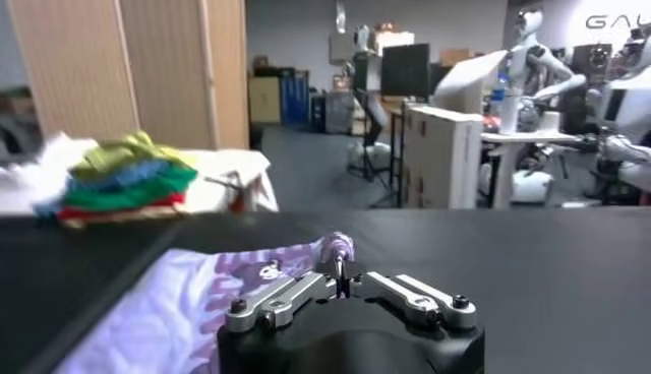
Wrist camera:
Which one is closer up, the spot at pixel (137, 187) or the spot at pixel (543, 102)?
The spot at pixel (137, 187).
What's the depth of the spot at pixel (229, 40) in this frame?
Around 222.4 cm.
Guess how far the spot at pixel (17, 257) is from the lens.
Around 50.9 cm.
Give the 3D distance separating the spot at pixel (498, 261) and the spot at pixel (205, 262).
Around 40.9 cm.
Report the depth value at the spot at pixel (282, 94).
Around 771.4 cm.
